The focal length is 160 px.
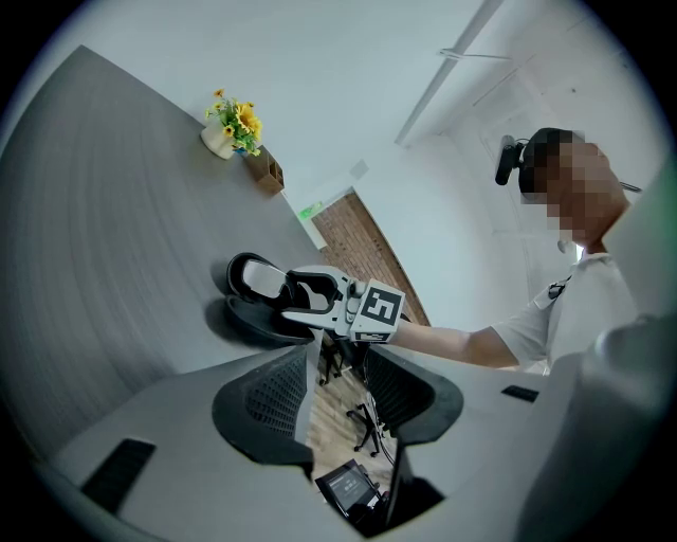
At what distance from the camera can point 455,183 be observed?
170.1 centimetres

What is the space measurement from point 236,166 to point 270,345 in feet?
2.037

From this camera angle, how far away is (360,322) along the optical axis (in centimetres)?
23.5

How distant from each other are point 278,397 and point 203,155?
1.734 ft

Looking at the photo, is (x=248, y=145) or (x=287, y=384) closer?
(x=287, y=384)

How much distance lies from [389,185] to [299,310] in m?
1.989

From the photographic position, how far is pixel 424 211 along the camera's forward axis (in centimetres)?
180.3

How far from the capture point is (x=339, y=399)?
145.2cm

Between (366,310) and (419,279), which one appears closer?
(366,310)

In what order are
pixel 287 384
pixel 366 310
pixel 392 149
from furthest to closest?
pixel 392 149, pixel 366 310, pixel 287 384

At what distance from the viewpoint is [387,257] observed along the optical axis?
6.882ft

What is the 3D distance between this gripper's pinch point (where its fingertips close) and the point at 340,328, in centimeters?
14.7

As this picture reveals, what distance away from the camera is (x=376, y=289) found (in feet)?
0.835

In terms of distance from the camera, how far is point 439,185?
172.4 centimetres

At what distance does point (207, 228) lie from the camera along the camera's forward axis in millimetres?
218

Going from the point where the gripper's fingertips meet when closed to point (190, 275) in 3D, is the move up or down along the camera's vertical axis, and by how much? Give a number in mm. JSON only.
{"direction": "up", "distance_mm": 47}

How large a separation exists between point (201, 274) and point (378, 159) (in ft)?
6.971

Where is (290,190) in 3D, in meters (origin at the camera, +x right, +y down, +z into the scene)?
(-0.382, -0.675, 1.234)

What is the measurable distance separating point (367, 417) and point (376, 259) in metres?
2.006

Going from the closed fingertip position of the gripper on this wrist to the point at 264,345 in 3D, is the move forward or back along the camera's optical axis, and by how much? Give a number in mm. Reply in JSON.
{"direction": "forward", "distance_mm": 94}

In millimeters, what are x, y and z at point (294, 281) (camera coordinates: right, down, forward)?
(-76, 20, 287)

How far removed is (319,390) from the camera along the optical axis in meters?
1.310

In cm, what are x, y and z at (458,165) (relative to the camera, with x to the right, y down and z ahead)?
(168.2, -144.0, 164.2)

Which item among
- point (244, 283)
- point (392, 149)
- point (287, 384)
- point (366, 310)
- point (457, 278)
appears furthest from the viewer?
point (457, 278)

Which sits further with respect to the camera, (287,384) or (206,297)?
(206,297)

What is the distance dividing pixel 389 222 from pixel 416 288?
948mm

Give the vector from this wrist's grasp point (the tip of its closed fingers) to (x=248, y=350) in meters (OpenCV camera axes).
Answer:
(-0.118, 0.047, 0.063)
